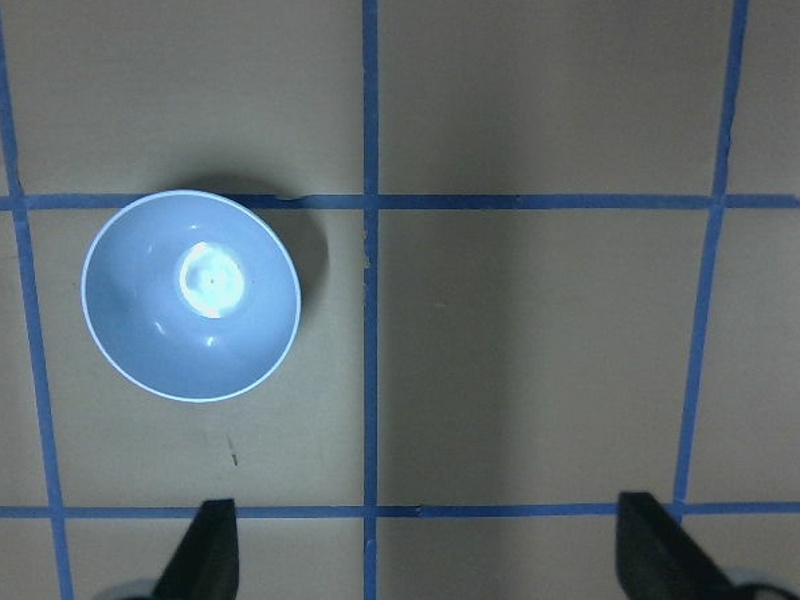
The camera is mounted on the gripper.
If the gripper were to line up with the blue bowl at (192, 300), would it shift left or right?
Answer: left
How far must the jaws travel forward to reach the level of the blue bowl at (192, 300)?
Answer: 28.2cm
